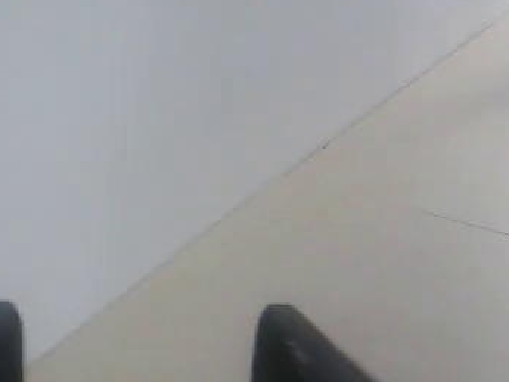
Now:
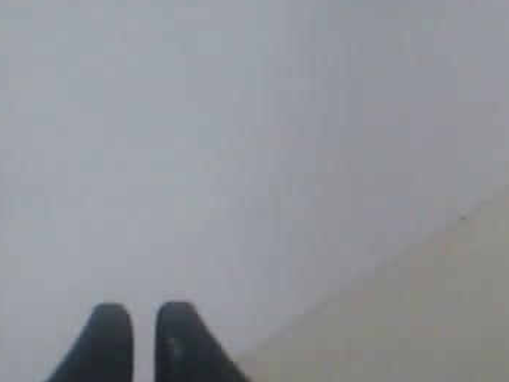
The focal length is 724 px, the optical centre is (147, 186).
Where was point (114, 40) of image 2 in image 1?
out of view
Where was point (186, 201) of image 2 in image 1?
[55, 154]
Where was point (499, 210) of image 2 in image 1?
[362, 139]
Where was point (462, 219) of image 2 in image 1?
[328, 149]
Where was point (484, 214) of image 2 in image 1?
[348, 144]
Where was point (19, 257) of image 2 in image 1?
out of view
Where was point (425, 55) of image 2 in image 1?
out of view
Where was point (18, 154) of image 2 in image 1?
out of view
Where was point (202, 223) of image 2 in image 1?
[73, 179]
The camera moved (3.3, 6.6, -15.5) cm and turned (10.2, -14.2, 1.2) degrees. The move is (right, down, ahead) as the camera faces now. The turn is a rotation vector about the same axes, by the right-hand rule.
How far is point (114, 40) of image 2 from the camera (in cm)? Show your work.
In image 1: out of view, so can't triangulate
Estimated depth ≈ 67.3 cm
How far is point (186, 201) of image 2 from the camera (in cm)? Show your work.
In image 1: (55, 154)
Lens distortion: small
Without the rotation = (55, 154) rotated by (-10.2, 14.2, -1.2) degrees = (237, 284)
Parallax in y = 284 − 201 = 83 px
Pixels from centre = 284 − 186 = 98 px
Depth = (focal length × move down − pixels from centre × move ahead) ÷ parallax = (724 × 6.6 − 98 × (-15.5)) ÷ 83 = (4778.4 − (-1519)) ÷ 83 = 6297.4 ÷ 83 = 75.9 cm
